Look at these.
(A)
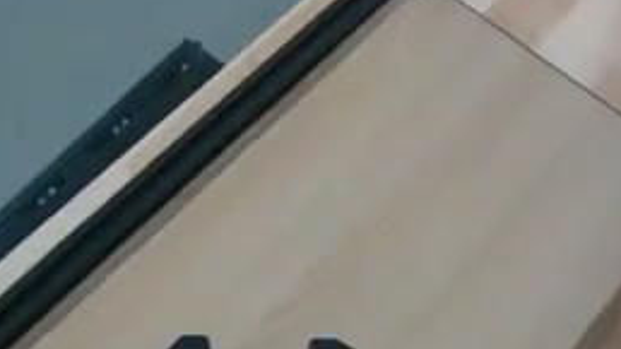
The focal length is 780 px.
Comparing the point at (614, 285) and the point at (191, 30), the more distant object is the point at (191, 30).
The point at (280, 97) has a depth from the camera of 492 mm.
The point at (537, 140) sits 469 mm from the camera.
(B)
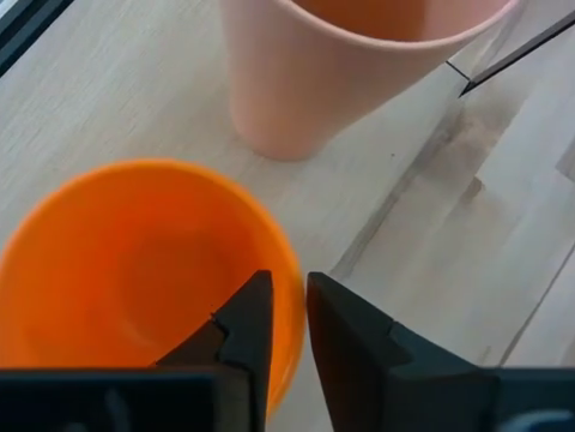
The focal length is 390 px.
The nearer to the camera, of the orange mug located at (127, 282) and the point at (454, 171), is the orange mug located at (127, 282).
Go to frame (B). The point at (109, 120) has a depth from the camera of 190 mm.
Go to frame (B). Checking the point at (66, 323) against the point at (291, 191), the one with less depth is the point at (66, 323).
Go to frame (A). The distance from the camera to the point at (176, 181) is 440 mm.
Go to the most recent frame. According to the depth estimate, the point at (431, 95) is 228 mm from the camera.
